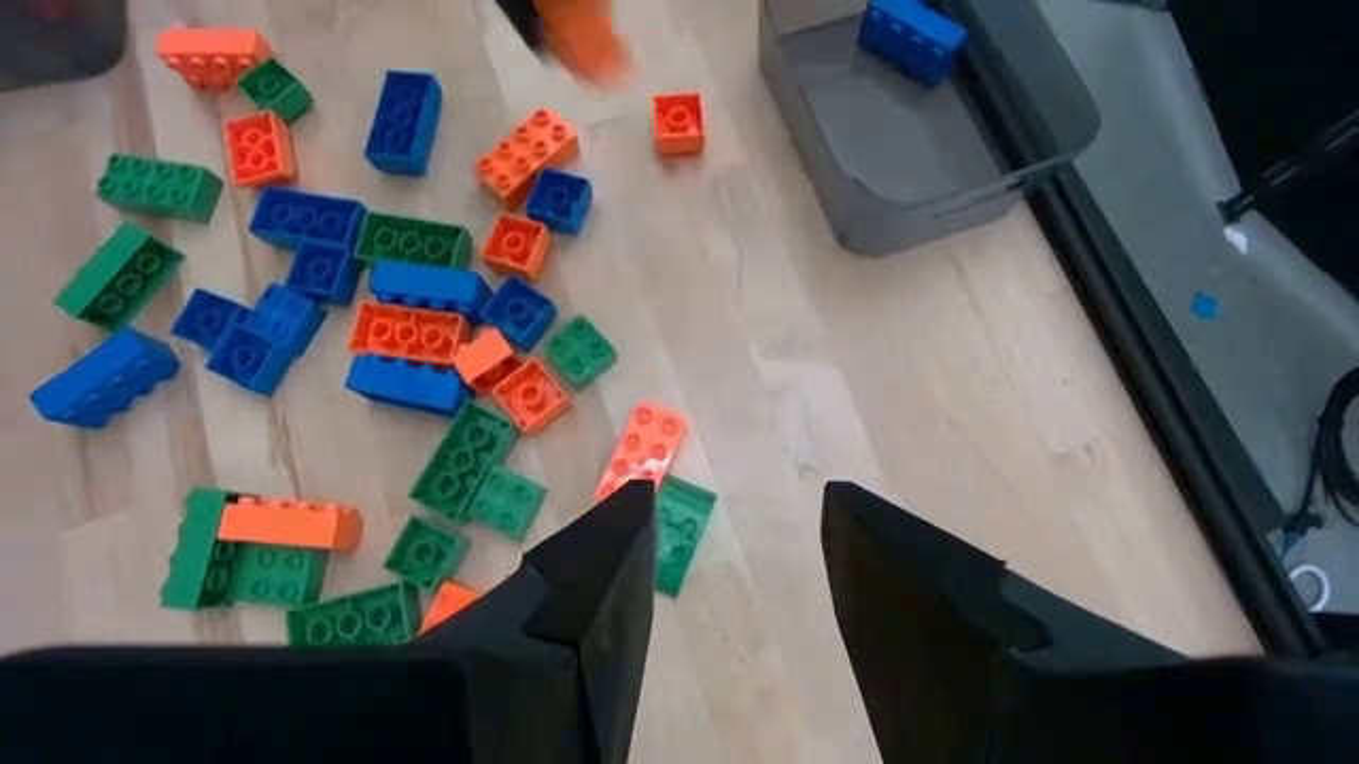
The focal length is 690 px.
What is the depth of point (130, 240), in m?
0.414
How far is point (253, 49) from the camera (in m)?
0.449
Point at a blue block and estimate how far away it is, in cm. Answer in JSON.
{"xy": [130, 363], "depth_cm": 39.6}
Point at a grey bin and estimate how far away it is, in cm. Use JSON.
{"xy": [922, 158], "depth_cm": 45.7}
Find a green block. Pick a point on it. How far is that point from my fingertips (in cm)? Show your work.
Where the fingertips would meet: pixel (750, 502), depth ≈ 10.9 cm
Green block: pixel (130, 266), depth ≈ 42.0 cm
Forward = object depth − fingertip depth = 42.0 − 10.9 = 31.1 cm
Right of the fingertips ≈ -35.1 cm
Down from the fingertips ≈ -9.2 cm
Straight-line distance = √(forward² + right² + down²) = √(31.1² + (-35.1)² + (-9.2)²) = 47.8 cm
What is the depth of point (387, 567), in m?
0.371
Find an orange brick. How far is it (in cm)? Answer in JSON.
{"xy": [262, 521], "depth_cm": 37.1}
